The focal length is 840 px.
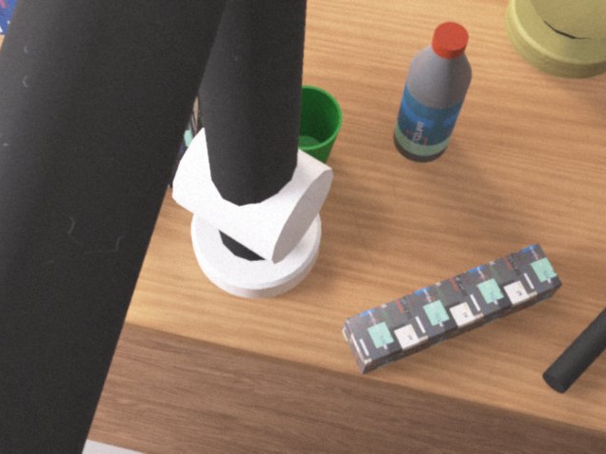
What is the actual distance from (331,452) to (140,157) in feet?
4.686

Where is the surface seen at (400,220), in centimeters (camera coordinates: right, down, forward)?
(9.8, -0.6, 84.6)

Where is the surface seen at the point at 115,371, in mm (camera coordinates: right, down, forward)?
(-379, 293, 1686)

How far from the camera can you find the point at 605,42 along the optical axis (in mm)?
898

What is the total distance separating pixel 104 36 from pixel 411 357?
570mm

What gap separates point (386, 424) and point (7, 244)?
1466 mm

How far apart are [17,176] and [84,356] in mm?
64

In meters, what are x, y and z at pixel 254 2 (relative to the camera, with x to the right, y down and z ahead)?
(-0.027, -0.122, 0.455)

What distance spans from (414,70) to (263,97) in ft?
0.867

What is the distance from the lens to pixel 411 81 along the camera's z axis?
2.531 ft

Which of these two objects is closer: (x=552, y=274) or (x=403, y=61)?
(x=552, y=274)

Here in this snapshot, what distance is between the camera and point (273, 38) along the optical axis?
490 millimetres

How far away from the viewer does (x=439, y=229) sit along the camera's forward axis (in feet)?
2.766

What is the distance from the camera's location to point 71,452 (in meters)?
0.283

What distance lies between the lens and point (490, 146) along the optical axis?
2.899 ft

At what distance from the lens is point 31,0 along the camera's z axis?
0.285m

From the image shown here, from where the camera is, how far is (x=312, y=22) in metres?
0.945

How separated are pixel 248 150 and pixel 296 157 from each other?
78 millimetres

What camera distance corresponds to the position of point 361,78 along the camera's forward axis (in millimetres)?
915
